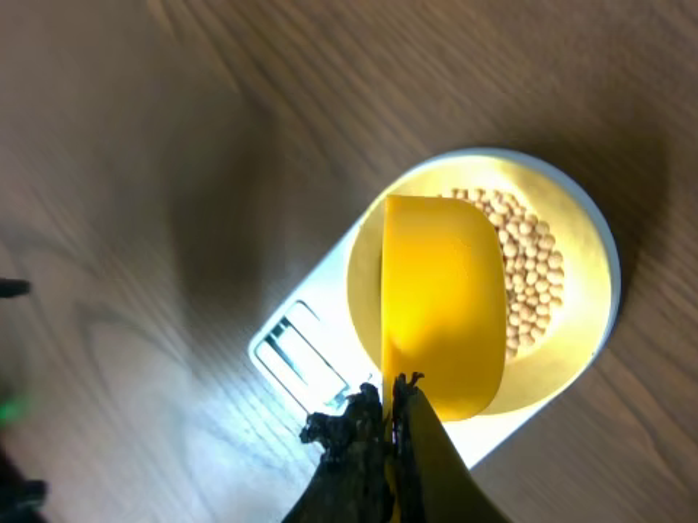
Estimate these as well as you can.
i need the depth for the point at (82, 467)
(Unit: mm) Digits only.
Answer:
391
What's the camera's distance to the point at (375, 61) (mm)? Digits only.
Answer:
300
Estimate depth: the point at (240, 369). (Unit: mm) Digits only.
Answer:
342
Who is nearer to the camera, the point at (183, 408) or the point at (329, 73)?
Answer:
point at (329, 73)
Estimate how far from the lens the point at (272, 230) is. (Unit: mm) Digits only.
Answer:
328
Measure the point at (82, 467) to the point at (375, 61), straight line. (Unit: mm) Digits only.
Answer:
386
